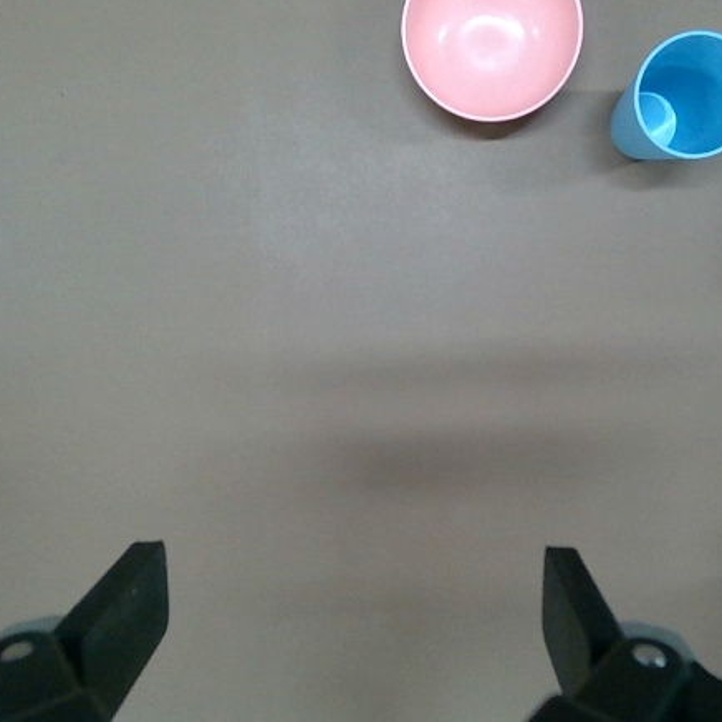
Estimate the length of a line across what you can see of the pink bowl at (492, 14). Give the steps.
Actual size ≈ 13.8 cm
Edge pixels: (401, 27), (582, 27)
Apparent size = 582 - 401 = 181 px
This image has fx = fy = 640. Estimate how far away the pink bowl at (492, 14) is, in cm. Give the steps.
Distance from the camera = focal length · actual size / apparent size = 640 · 13.8 / 181 = 48.8 cm
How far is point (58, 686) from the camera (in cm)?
9.8
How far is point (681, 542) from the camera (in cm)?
57.7
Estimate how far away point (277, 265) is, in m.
0.558
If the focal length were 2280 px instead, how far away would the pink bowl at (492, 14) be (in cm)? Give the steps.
Distance from the camera = focal length · actual size / apparent size = 2280 · 13.8 / 181 = 173.8 cm
